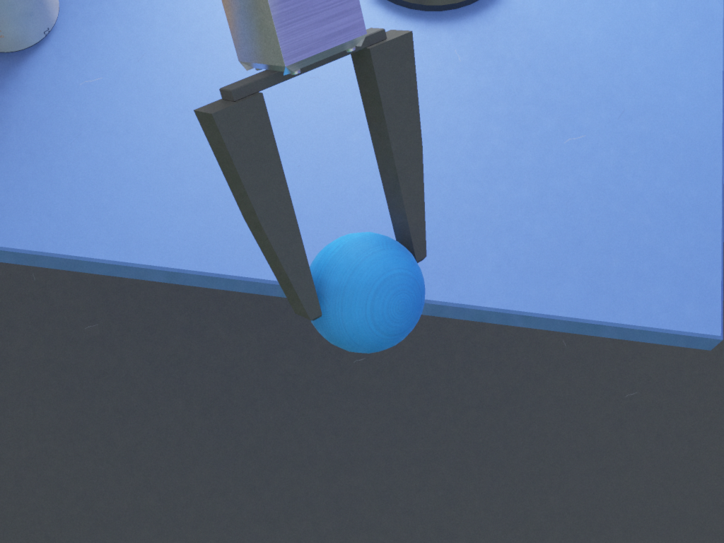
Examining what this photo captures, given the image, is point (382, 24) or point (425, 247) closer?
point (425, 247)

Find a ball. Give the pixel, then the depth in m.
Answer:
(367, 292), 0.551 m

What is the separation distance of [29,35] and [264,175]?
355mm

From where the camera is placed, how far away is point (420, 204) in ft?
1.917

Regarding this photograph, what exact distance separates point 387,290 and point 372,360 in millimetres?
861

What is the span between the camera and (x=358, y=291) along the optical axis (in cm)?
55.1

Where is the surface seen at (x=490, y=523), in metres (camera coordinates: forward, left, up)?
(1.335, -0.161, -0.317)

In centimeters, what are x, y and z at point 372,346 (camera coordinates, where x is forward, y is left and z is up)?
(56.8, -0.6, -4.0)

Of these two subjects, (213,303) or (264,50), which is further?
(213,303)

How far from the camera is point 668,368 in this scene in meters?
1.410

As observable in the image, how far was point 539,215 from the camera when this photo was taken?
75.9 centimetres

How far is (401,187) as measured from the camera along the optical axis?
573 millimetres

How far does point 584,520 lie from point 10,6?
3.074 feet

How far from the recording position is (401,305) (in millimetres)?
558

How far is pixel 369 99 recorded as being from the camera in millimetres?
560

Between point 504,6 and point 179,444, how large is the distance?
77.1 centimetres

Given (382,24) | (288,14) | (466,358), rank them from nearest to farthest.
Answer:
(288,14) → (382,24) → (466,358)

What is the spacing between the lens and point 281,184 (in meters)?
0.527
